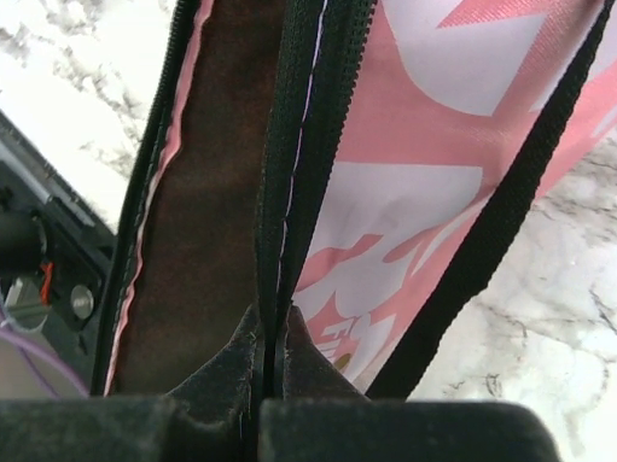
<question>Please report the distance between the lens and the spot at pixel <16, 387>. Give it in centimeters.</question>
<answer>49.1 centimetres</answer>
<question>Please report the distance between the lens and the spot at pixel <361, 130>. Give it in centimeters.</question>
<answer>13.8 centimetres</answer>
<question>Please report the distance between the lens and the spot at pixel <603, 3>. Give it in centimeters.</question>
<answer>17.6 centimetres</answer>
